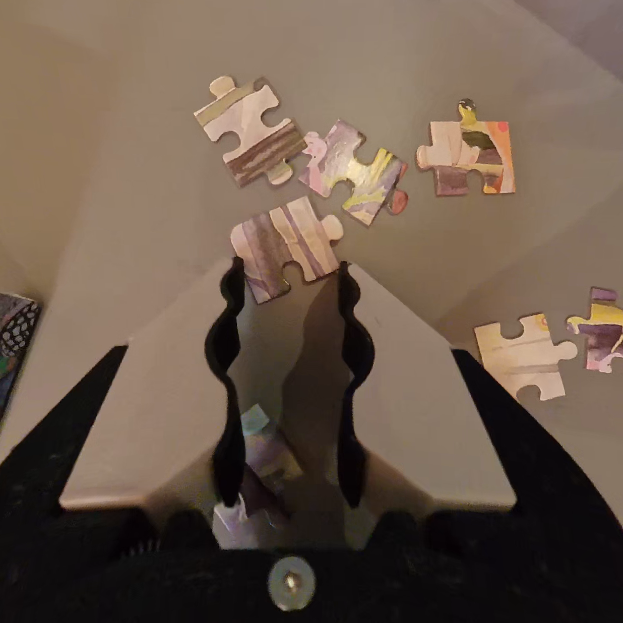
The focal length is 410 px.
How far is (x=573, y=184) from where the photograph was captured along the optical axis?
0.176 meters

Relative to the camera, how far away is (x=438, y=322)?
0.163 m

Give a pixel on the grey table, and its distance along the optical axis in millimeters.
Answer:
(77, 32), 151 millimeters

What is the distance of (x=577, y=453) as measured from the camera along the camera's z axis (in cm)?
16.6

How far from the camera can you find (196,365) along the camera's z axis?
88mm

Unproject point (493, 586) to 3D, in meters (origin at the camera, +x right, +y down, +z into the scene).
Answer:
(0.022, 0.034, 0.051)

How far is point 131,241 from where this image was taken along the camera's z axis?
5.84 inches

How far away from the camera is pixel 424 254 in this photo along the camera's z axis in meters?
0.164

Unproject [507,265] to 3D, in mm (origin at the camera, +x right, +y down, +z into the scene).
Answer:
(80, -19, 169)

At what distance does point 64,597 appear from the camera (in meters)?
0.049

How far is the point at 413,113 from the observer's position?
6.63 inches
